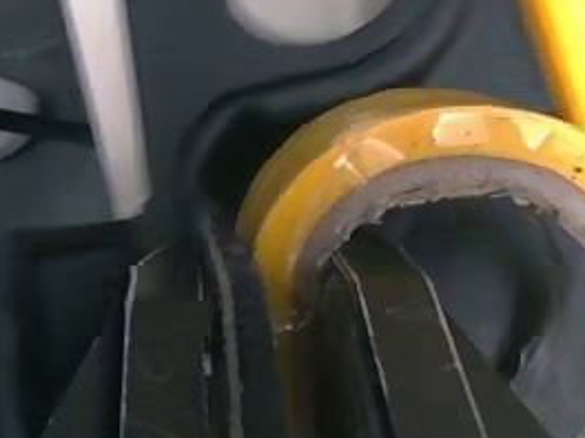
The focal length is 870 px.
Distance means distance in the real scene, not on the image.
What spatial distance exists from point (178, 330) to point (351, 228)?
0.96 inches

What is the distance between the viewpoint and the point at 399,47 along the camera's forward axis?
126 mm

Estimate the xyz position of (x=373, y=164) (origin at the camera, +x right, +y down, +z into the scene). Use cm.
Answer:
(0.8, -0.6, 8.9)

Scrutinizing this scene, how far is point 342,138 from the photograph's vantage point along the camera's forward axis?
0.295 feet

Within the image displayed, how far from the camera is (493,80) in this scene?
4.95 inches

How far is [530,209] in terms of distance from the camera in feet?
0.323

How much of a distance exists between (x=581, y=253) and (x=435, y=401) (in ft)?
0.118

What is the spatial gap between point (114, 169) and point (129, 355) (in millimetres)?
59

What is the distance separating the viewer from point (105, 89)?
128 mm

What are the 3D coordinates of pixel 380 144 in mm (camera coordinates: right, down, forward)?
(9, -8, 89)

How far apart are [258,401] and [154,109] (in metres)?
0.067

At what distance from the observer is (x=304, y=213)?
0.090 metres

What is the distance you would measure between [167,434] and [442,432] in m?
0.020

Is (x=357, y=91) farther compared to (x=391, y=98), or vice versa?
(x=357, y=91)

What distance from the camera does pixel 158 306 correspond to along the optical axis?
0.246ft

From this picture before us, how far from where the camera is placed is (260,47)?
0.123 metres

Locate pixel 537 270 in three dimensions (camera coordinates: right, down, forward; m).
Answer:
(0.028, 0.006, 0.106)

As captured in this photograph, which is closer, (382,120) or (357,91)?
(382,120)

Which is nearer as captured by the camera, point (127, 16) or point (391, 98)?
point (391, 98)

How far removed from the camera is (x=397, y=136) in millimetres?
89

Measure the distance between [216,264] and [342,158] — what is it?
0.018 m
